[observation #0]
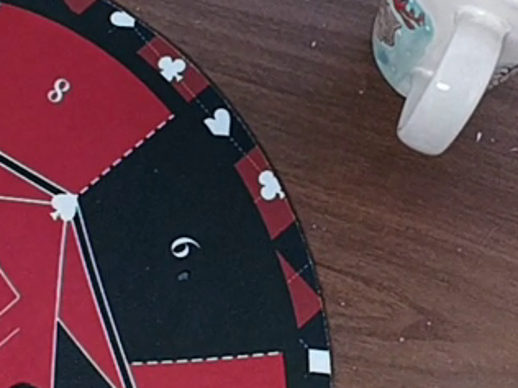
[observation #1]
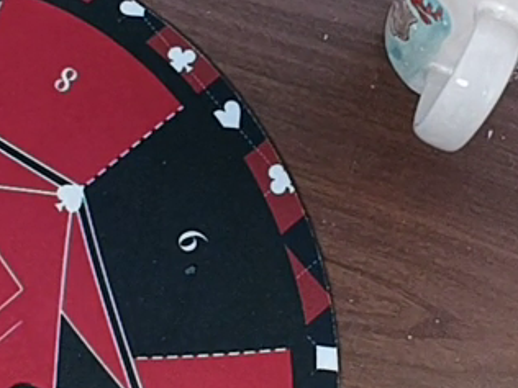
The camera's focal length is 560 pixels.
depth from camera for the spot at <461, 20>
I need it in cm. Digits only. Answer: 20
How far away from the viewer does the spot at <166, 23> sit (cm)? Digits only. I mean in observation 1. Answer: 29
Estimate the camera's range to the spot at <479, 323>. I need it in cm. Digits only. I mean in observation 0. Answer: 28
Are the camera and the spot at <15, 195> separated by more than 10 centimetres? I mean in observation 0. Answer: yes
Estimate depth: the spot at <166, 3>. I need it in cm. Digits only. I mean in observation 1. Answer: 30
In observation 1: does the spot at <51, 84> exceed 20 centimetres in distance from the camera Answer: yes
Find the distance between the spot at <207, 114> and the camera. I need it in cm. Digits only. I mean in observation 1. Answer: 29
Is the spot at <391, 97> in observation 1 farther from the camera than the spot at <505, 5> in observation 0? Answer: yes
